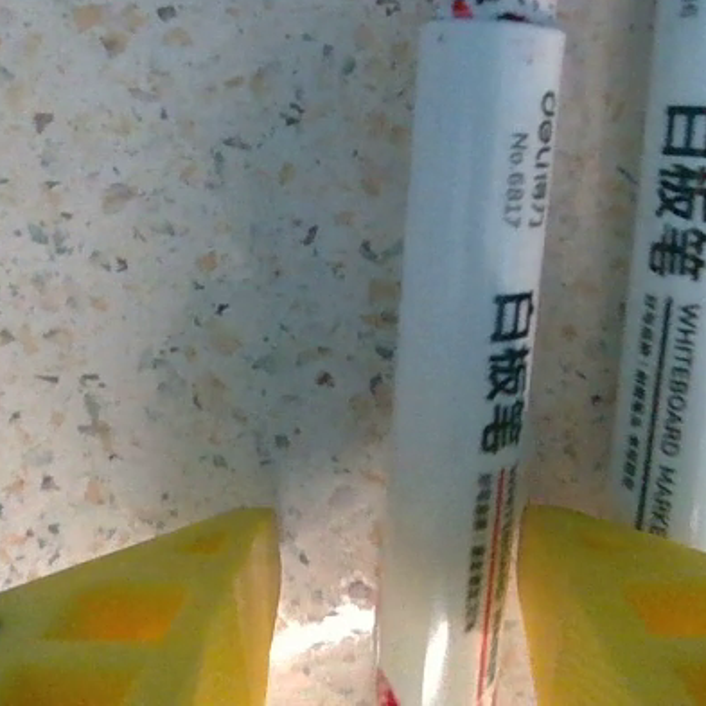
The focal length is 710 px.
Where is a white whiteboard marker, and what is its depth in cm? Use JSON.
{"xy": [491, 49], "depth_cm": 7.0}
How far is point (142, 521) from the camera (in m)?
0.097
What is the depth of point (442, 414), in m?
0.079
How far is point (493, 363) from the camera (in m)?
0.078
